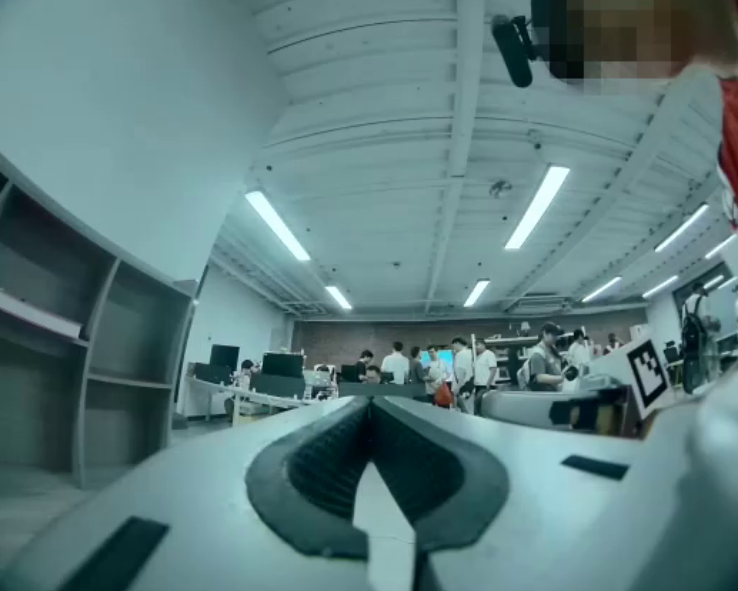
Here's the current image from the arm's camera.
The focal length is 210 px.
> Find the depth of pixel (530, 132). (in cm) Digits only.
133.3
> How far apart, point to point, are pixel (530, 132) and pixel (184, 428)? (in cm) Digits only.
523.1
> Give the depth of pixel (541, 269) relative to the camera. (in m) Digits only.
3.320
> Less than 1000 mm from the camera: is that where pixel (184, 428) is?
No
